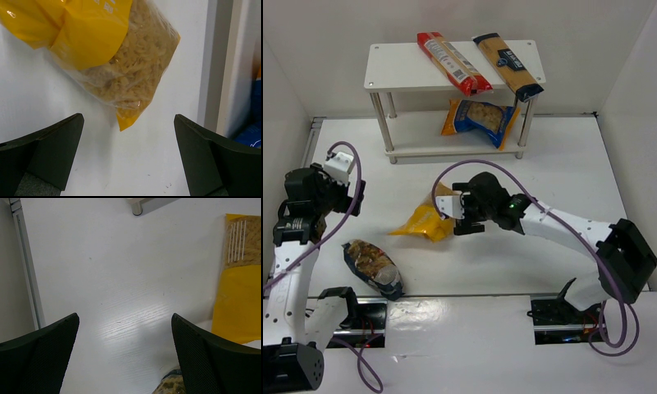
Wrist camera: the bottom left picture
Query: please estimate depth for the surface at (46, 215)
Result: 43.9 cm.
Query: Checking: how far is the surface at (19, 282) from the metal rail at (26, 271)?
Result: 3.7 cm.
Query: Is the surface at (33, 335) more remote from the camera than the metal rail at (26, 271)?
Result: No.
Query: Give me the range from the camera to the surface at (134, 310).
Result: 34.9 cm.
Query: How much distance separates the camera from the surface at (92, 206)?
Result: 41.4 cm.
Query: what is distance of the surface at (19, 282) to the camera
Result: 43.8 cm.
